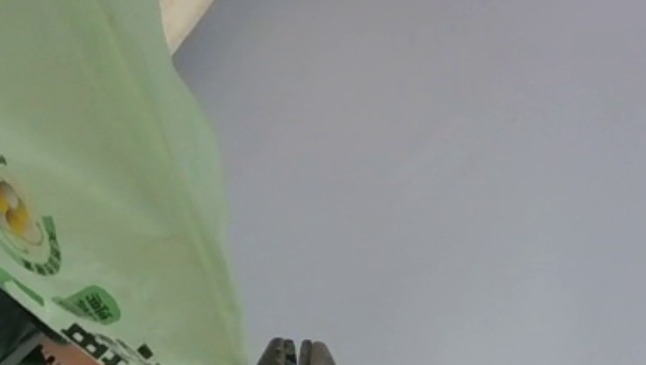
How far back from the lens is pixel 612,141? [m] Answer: 0.795 meters
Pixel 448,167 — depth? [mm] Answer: 837 millimeters
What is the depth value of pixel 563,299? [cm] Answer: 84.4 centimeters
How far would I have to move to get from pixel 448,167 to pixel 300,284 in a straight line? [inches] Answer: 9.1 inches
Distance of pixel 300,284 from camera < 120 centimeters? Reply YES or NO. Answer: YES
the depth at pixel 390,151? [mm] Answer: 846 millimeters
